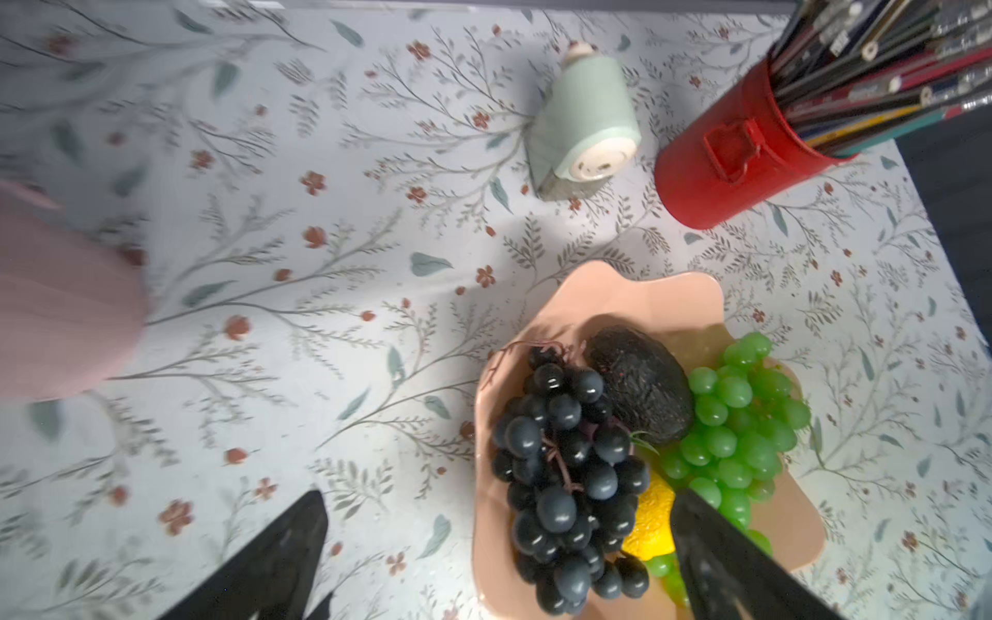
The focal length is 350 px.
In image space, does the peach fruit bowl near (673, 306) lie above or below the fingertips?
above

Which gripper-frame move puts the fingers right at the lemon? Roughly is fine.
10 centimetres to the right, then 13 centimetres down, then 7 centimetres forward

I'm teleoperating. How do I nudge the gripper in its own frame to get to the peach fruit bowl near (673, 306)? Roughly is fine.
14 centimetres to the right, then 3 centimetres down, then 17 centimetres forward

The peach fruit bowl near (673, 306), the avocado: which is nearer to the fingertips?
the avocado

